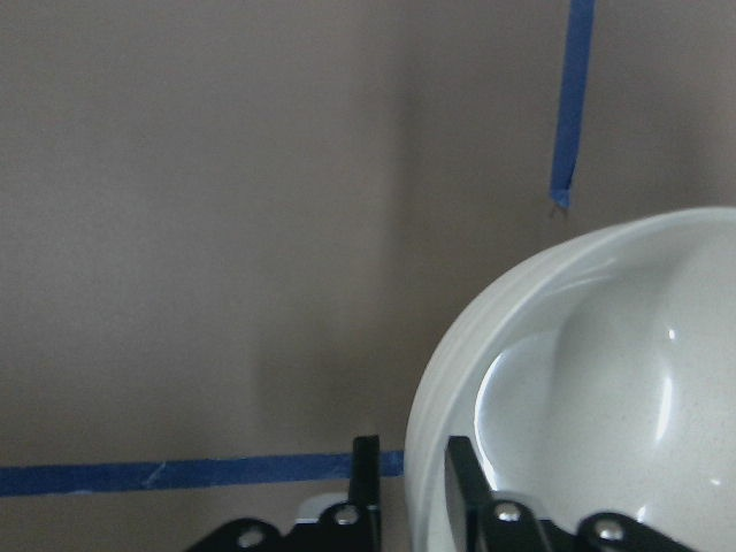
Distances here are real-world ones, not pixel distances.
Query: How far off is the spot at pixel [718, 242] from the spot at pixel [522, 521]?
Result: about 105 mm
Query: How far off is the spot at pixel [429, 122] from the spot at pixel [438, 403]?
Result: about 96 mm
Query: How far off is the spot at pixel [24, 43] from the spot at pixel [591, 391]?
Result: about 220 mm
Query: the depth at the spot at pixel [438, 403]?
Result: about 139 mm
Query: What's the z-distance of the spot at pixel [10, 323] from the camera?
Result: about 162 mm
Query: closest to cam between the spot at pixel [522, 521] and the spot at pixel [429, 122]?
Result: the spot at pixel [522, 521]
